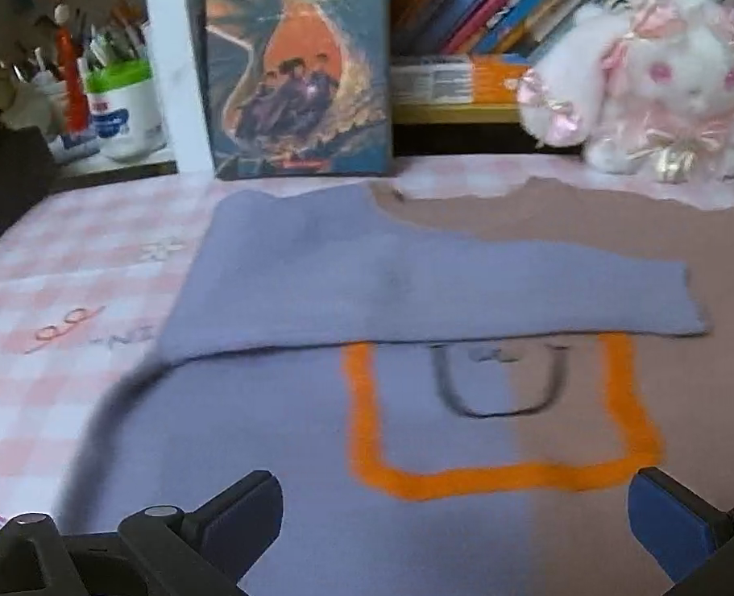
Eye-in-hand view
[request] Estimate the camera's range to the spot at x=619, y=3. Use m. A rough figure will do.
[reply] 0.45 meters
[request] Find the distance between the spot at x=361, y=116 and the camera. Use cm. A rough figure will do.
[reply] 49 centimeters
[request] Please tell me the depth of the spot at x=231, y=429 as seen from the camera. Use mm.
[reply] 269 millimeters
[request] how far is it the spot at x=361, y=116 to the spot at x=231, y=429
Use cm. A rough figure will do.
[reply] 31 centimeters
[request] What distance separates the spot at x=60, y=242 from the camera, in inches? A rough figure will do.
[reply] 19 inches
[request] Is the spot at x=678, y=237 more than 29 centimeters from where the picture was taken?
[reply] yes
